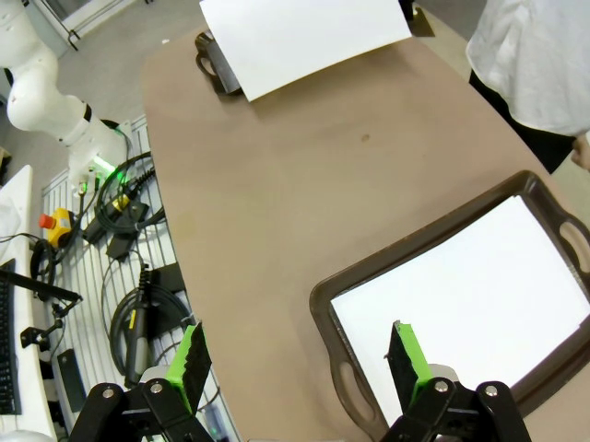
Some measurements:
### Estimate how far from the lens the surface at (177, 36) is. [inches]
92.0 inches.

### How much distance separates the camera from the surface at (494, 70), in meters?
0.559 meters.

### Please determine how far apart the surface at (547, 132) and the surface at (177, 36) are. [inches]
107.6 inches.

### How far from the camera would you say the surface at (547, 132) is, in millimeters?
570 millimeters.

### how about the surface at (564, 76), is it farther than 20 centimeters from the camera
Yes.

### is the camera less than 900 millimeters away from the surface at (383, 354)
Yes.

